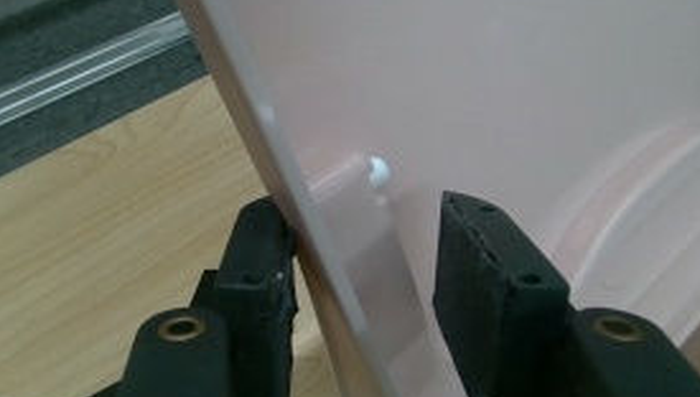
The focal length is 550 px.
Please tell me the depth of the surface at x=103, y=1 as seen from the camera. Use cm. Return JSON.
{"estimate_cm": 122.4}

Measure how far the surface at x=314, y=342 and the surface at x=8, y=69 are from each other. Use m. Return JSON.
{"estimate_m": 1.133}

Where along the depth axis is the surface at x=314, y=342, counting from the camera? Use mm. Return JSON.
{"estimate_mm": 266}

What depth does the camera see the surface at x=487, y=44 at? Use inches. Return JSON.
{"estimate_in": 5.6}

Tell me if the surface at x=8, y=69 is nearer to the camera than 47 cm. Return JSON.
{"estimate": false}

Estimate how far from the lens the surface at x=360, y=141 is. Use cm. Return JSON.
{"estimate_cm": 11.2}

